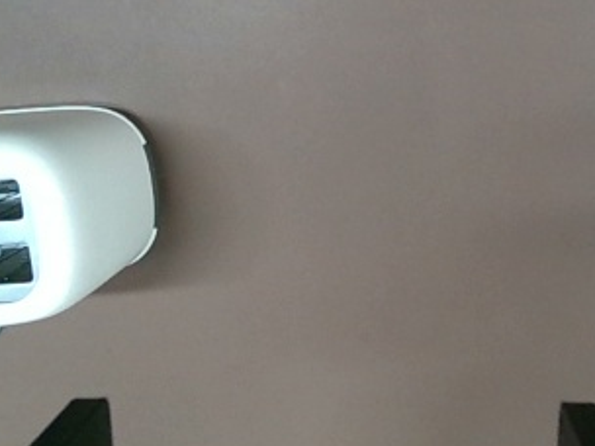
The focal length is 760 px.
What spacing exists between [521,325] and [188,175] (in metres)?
0.307

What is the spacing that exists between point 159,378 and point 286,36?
318 mm

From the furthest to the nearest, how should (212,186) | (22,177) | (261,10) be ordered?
(212,186), (261,10), (22,177)

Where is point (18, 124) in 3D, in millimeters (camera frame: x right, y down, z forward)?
(-198, -72, 561)

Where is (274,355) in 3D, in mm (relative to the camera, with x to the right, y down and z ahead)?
(-18, 113, 672)

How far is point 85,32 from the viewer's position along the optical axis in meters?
0.628

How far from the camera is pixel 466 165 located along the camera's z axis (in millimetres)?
609

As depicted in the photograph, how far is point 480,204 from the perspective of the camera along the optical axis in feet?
2.017

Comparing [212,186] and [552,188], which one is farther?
[212,186]

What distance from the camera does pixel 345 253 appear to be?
641 millimetres

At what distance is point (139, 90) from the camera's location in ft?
2.077

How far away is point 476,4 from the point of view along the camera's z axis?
577mm

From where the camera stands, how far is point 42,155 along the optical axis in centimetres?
49.5

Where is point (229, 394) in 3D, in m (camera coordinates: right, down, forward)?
(-0.057, 0.148, 0.687)

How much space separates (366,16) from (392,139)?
0.101 metres

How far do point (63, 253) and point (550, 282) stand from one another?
0.380 m

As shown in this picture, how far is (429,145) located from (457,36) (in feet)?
0.298

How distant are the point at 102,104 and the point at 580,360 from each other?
45.5cm

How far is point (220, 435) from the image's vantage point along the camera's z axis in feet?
2.290

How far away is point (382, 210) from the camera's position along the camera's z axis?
0.628 m

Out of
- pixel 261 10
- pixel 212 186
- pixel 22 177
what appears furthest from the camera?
pixel 212 186

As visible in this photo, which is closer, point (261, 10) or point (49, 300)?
point (49, 300)

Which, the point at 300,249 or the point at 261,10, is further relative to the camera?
the point at 300,249
